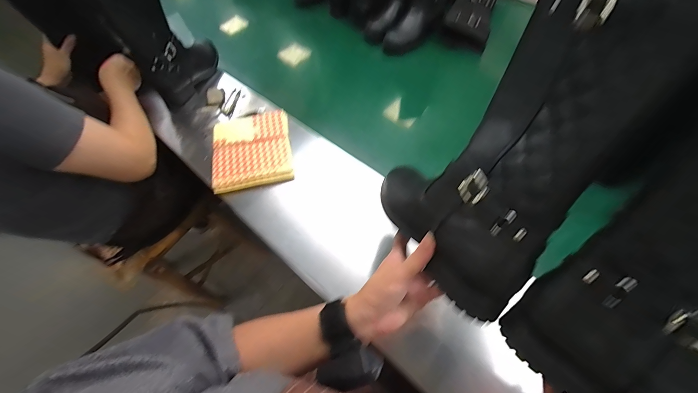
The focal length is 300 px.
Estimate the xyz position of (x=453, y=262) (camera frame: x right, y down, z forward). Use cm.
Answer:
(10.4, 6.6, 29.6)

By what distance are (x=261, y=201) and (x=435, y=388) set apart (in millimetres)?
482

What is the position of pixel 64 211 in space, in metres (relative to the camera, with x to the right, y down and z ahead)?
(-0.544, 0.028, 0.567)

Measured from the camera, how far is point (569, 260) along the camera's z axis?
0.825 feet

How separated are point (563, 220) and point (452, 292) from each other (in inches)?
4.63

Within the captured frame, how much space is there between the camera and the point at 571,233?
0.815 feet

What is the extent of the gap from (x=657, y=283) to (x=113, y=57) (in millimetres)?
986

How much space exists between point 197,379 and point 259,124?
0.518 meters

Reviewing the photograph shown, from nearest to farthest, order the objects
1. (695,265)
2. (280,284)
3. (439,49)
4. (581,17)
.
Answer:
(695,265), (581,17), (439,49), (280,284)

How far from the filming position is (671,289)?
8.29 inches

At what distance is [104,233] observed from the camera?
0.670 meters

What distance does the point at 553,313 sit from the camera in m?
0.253

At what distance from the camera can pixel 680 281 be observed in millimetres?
208

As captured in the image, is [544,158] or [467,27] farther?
[467,27]

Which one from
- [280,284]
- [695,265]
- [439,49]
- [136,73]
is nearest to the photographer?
[695,265]

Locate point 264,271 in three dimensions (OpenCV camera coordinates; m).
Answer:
(-0.371, 0.330, 1.298)

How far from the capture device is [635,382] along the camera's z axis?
0.220m

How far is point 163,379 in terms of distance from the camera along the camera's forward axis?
0.806 feet

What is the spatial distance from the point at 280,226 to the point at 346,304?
24.4 cm

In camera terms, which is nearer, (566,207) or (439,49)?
(566,207)

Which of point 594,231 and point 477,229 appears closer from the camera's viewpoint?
point 594,231

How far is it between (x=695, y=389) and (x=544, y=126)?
21.4 centimetres

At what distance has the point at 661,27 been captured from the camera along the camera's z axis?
0.190 m
